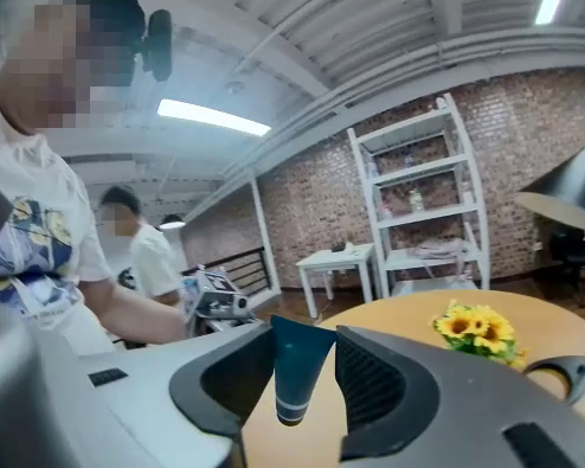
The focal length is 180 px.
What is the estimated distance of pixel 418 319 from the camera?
1.701ft

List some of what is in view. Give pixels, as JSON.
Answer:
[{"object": "dark teal tube", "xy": [293, 376]}, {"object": "brick wall", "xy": [547, 162]}]

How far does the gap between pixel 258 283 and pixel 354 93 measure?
357.4cm

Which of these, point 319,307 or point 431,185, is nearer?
point 431,185

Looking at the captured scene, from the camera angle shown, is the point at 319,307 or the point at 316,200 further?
the point at 316,200

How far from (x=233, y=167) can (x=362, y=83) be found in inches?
100.96

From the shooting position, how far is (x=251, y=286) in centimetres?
348.3

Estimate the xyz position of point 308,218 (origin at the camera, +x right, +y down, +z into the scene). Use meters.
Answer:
(0.260, -0.255, 2.910)

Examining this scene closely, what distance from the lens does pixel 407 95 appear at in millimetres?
1610

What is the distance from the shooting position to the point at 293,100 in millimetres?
2267

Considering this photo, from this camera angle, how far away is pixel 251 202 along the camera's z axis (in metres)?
3.722

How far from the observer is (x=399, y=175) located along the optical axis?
137.6 centimetres

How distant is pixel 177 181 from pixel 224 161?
1335 mm

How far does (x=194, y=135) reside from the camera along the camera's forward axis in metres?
2.422

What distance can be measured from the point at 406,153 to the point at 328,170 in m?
1.115

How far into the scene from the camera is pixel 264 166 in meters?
3.358

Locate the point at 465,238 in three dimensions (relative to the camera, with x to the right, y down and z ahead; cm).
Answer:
(194.2, 5.3, 148.6)

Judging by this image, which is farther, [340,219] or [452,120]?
[340,219]
